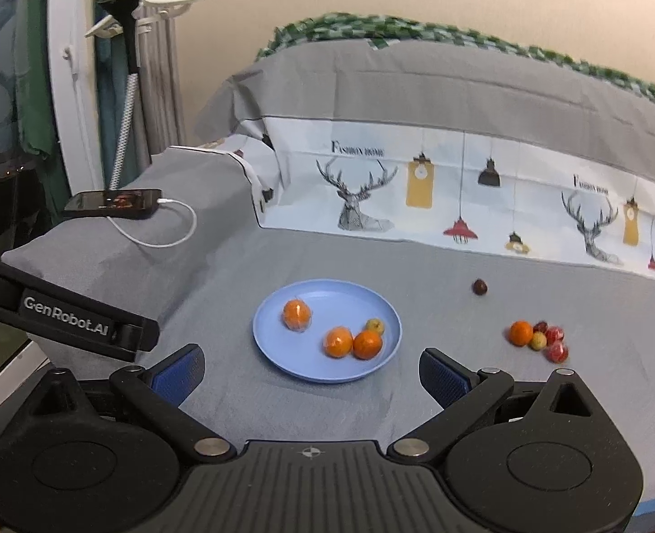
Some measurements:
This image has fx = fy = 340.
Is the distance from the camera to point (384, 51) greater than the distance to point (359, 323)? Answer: yep
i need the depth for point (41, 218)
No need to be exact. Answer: 133 centimeters
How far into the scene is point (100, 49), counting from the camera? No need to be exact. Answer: 71 centimeters
